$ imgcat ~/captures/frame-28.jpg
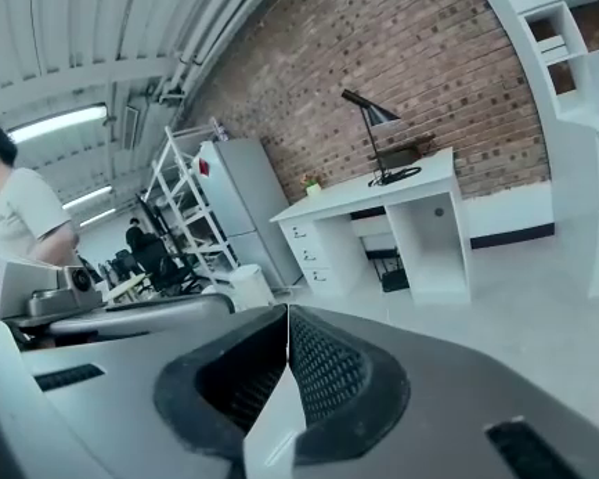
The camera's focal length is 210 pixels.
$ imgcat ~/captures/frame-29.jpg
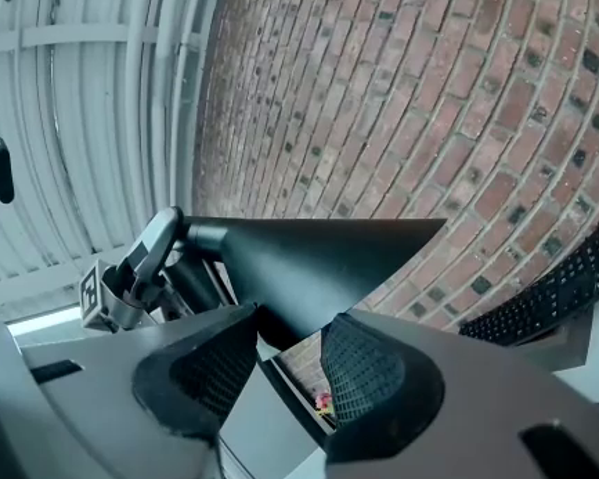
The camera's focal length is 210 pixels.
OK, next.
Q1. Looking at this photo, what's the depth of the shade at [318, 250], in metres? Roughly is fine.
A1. 0.1

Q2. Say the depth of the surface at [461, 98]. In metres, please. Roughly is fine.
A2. 0.3

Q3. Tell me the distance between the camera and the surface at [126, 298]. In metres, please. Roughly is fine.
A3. 0.2

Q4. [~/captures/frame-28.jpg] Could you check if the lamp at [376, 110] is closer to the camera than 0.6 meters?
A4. no

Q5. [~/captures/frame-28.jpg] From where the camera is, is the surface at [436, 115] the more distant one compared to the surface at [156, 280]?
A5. no

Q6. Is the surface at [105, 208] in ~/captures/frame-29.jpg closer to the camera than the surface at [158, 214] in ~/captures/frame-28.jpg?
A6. yes

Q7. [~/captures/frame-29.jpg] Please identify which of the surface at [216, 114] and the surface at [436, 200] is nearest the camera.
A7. surface at [436, 200]

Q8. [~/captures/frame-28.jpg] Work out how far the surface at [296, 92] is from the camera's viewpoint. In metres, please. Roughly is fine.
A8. 1.4

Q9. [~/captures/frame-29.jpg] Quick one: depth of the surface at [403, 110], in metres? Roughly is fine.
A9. 0.4

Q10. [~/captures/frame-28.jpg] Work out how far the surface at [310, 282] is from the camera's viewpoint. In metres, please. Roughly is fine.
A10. 1.6

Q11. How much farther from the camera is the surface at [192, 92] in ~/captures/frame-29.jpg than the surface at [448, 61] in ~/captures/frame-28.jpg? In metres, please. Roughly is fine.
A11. 0.3

